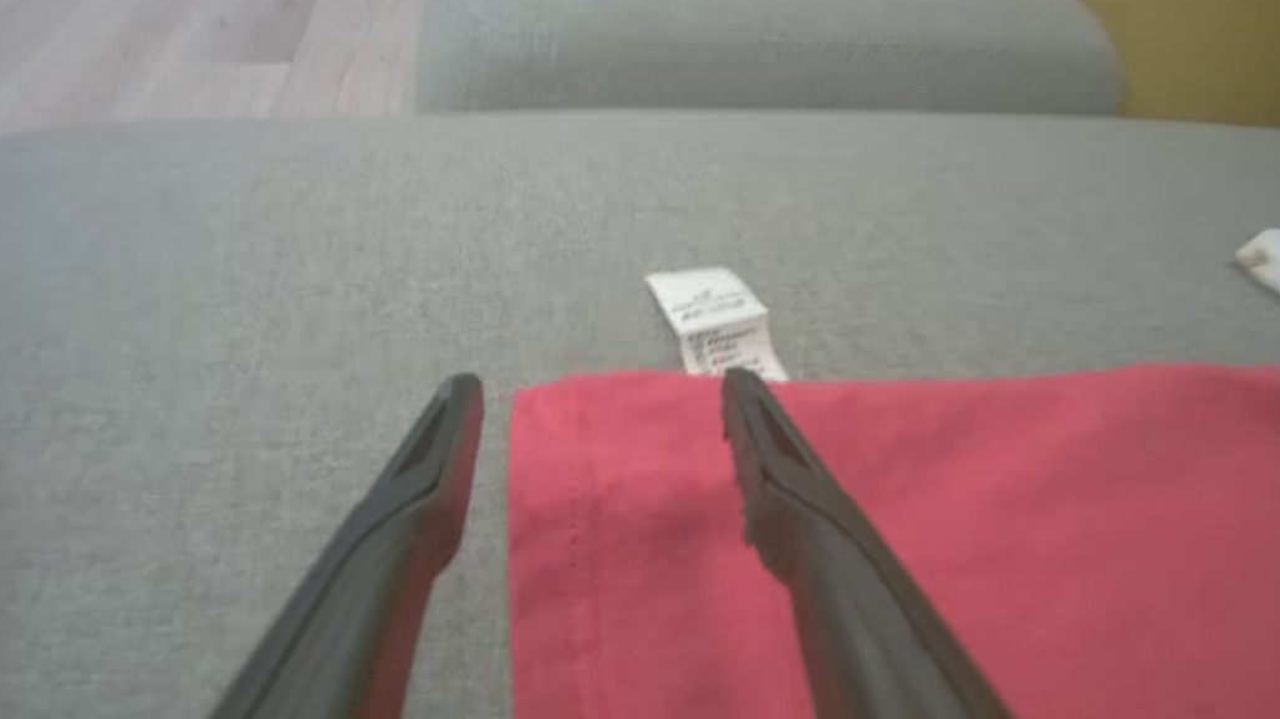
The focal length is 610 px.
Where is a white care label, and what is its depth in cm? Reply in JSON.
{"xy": [717, 315], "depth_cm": 16.5}
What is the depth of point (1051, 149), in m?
0.262
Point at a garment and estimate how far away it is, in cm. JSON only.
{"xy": [1131, 518], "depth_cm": 14.0}
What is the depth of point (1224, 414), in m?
0.158
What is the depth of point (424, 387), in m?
0.156
